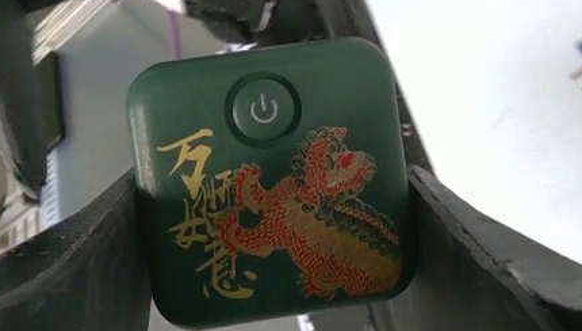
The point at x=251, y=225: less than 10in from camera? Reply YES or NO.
YES
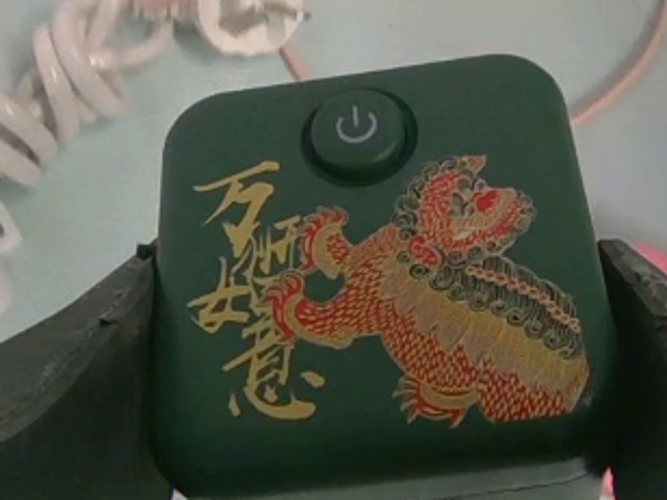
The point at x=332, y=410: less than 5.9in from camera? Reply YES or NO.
YES
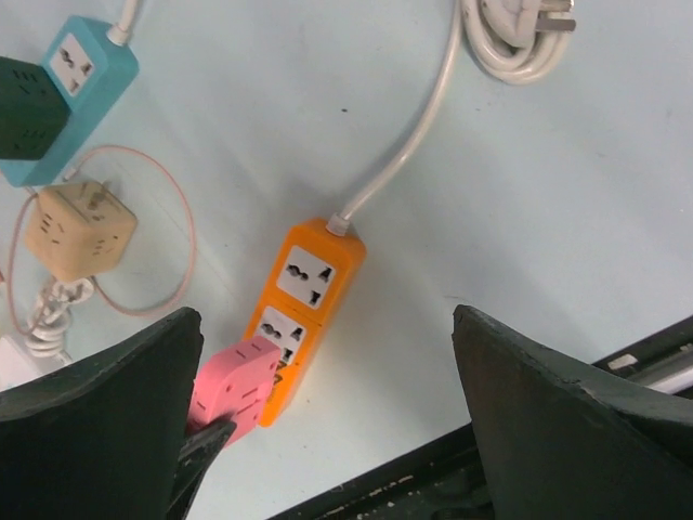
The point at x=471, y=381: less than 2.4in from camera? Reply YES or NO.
NO
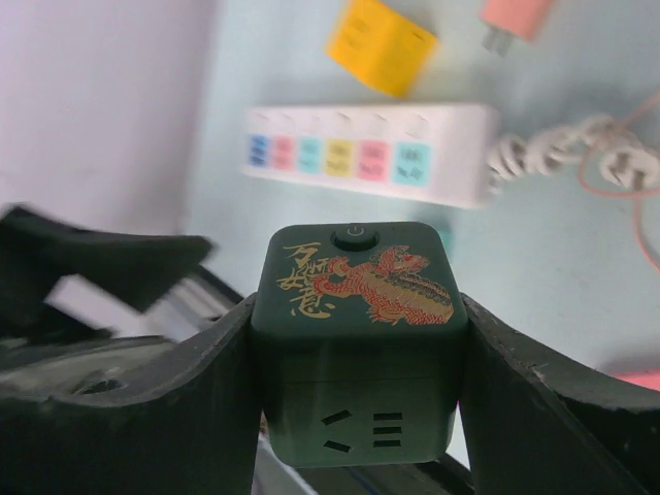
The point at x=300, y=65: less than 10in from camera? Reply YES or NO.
NO
